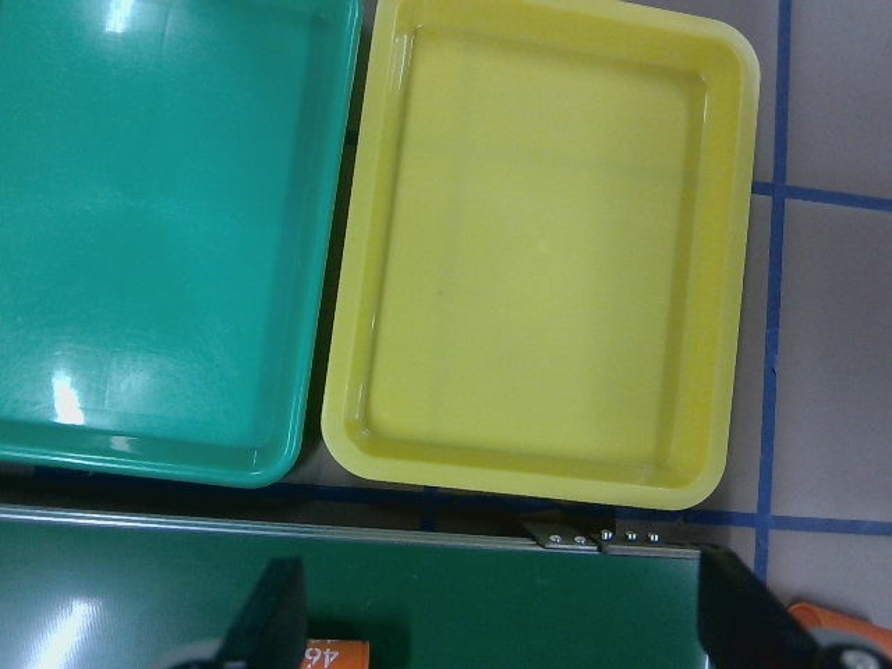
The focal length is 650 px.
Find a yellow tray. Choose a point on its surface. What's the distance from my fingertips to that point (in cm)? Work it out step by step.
Where the fingertips would meet: pixel (496, 568), depth ≈ 16.0 cm
Yellow tray: pixel (534, 342), depth ≈ 44.2 cm
Ahead = object depth - fingertip depth = 44.2 - 16.0 = 28.2 cm
Right of the fingertips ≈ 4.7 cm
Down from the fingertips ≈ -5.2 cm
Distance = √(ahead² + right² + down²) = √(28.2² + 4.7² + (-5.2)²) = 29.1 cm
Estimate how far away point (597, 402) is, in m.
0.445
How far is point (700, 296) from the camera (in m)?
0.448
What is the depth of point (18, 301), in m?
0.405
